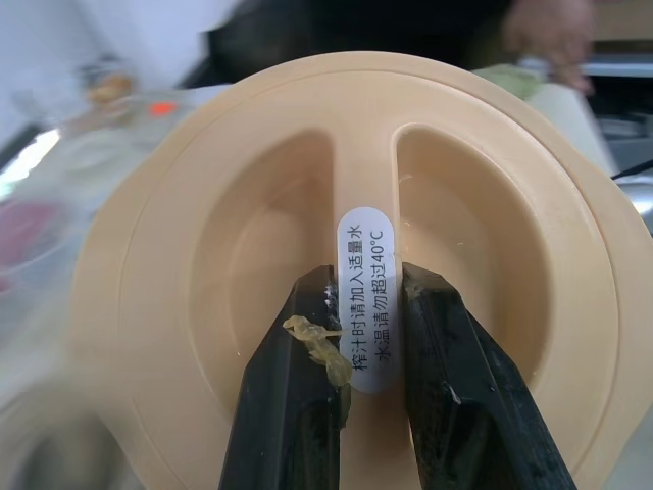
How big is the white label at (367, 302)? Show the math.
Actual size: about 4.3 cm
Edge pixels: (363, 207), (372, 393)
Size in pixels = sqrt((372 - 363)^2 + (393 - 207)^2) = 186 px
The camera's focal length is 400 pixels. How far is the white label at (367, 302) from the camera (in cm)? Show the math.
Distance = focal length * actual size / size in pixels = 400 * 4.3 / 186 = 9.2 cm
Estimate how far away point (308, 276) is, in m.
0.094
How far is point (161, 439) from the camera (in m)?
0.087
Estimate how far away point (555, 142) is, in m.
0.115
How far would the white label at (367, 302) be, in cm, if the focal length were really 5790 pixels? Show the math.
Distance = focal length * actual size / size in pixels = 5790 * 4.3 / 186 = 133.9 cm
